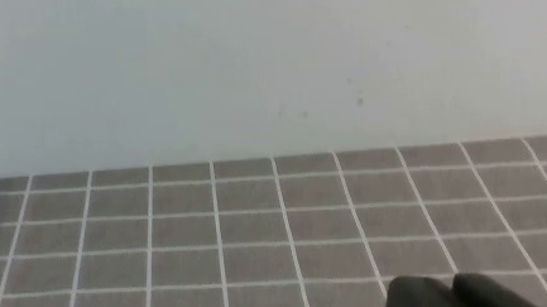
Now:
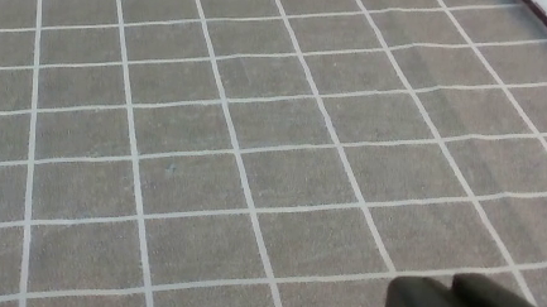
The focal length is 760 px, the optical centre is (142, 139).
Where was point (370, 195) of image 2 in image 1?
out of view
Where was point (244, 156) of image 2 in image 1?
out of view
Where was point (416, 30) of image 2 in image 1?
hidden
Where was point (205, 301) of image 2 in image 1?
out of view
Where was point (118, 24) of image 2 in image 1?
[221, 286]
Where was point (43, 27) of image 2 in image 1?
[153, 288]
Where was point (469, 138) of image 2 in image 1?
out of view
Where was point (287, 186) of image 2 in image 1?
out of view
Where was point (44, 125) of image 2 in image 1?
out of view
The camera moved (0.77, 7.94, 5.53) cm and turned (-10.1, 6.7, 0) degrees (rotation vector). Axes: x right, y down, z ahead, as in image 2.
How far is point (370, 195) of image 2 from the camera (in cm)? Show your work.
In image 1: out of view, so can't triangulate
Depth ≈ 35.2 cm
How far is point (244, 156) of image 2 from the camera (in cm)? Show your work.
In image 1: out of view, so can't triangulate
Depth ≈ 37.5 cm
